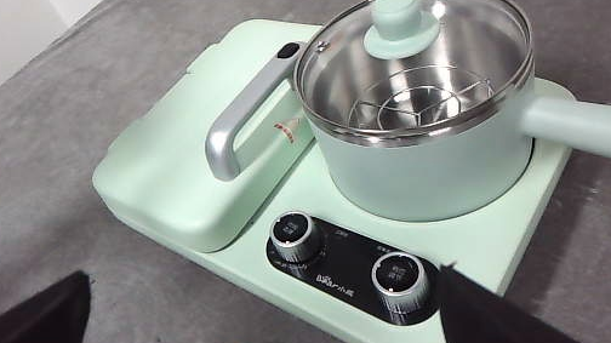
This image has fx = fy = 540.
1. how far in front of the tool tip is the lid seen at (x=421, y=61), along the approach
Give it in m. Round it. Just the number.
0.26
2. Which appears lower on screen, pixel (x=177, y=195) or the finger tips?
the finger tips
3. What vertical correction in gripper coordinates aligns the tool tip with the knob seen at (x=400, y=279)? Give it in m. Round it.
0.12 down
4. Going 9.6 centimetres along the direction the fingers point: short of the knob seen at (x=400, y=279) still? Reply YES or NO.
YES
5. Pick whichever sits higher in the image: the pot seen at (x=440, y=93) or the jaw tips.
the pot seen at (x=440, y=93)
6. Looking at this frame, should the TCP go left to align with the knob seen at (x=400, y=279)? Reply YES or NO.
NO
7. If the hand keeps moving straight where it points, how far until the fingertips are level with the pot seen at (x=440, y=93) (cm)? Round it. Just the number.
26
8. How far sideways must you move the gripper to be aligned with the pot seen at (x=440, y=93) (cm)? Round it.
12 right
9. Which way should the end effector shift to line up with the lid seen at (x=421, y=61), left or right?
right
